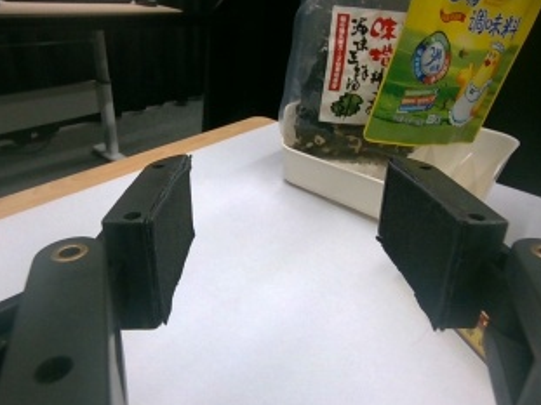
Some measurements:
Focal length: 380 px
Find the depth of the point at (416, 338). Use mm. 285
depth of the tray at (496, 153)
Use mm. 432
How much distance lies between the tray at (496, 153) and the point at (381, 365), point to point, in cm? 30.0
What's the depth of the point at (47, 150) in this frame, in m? 1.911
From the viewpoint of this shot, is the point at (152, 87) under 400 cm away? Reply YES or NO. YES
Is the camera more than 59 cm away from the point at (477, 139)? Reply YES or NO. NO
